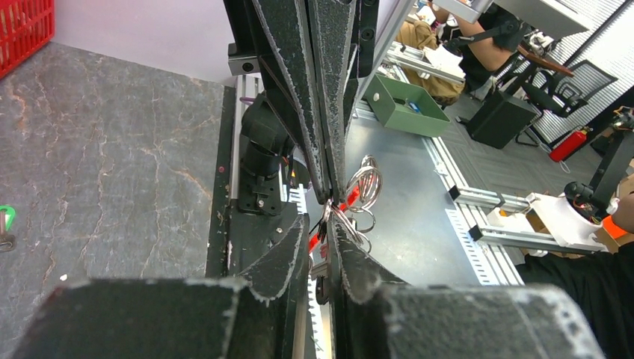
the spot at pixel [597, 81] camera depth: 311.7 cm
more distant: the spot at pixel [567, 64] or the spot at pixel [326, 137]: The spot at pixel [567, 64]
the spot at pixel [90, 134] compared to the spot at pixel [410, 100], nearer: The spot at pixel [90, 134]
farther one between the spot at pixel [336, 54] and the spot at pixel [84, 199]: The spot at pixel [84, 199]
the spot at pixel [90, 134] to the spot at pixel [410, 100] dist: 83.2 cm
